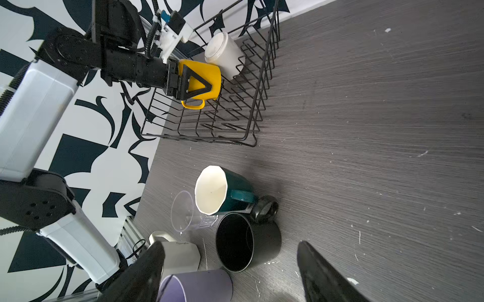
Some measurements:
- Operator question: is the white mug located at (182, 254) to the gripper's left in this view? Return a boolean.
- true
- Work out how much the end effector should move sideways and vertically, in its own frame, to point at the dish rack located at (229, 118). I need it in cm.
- left by 1.5 cm; down by 5.1 cm
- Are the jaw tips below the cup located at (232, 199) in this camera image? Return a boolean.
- true
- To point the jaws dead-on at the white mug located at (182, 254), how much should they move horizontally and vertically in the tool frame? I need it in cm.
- left by 11.6 cm; down by 27.4 cm
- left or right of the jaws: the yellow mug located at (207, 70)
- left
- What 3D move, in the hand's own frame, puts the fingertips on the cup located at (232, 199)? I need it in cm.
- left by 0.3 cm; down by 11.6 cm; forward by 17.0 cm
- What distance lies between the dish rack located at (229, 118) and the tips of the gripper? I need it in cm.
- 42.1 cm
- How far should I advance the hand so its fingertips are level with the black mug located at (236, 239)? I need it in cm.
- 15.8 cm
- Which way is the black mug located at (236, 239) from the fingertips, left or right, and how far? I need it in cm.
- right by 0.4 cm
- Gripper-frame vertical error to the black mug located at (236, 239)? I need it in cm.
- down by 19.7 cm
